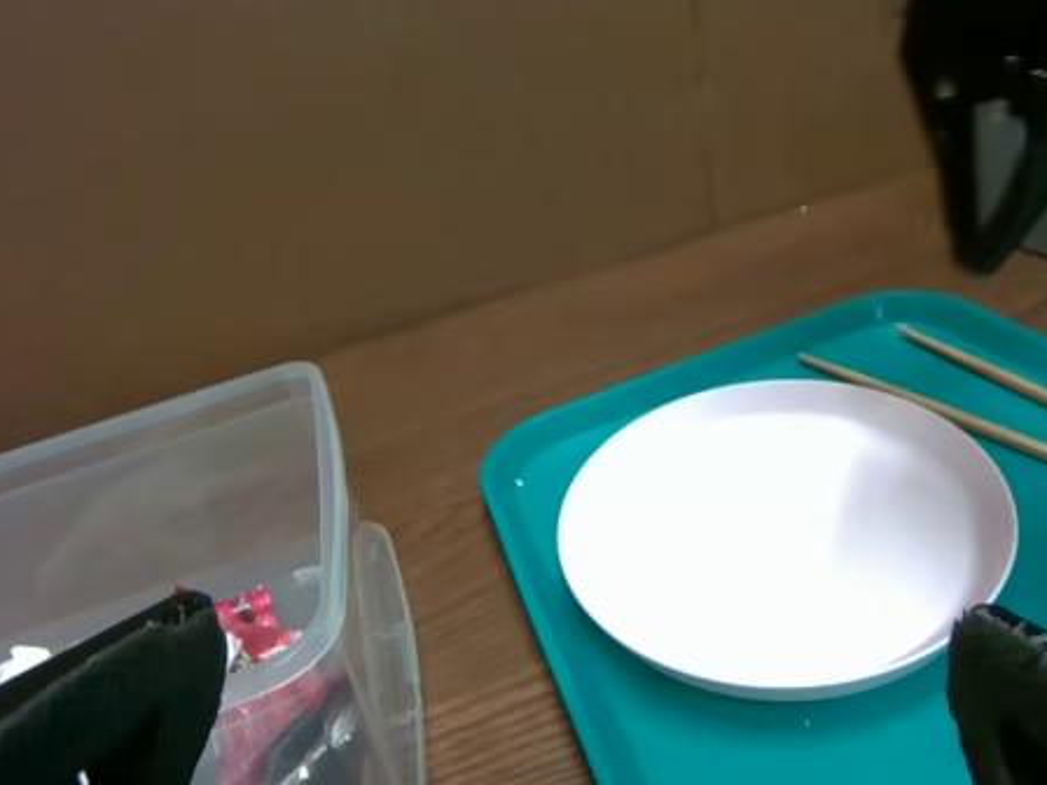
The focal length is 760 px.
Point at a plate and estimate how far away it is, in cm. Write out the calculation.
Location: (788, 531)
Endpoints: (559, 540), (1015, 540)
Apparent span = 1015 − 559 = 456 px
True span ≈ 17.8 cm
Depth = focal length × true span ÷ apparent span = 760 × 17.8 ÷ 456 = 29.7 cm
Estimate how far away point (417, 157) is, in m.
0.559
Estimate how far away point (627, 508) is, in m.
0.357
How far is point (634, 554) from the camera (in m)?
0.333
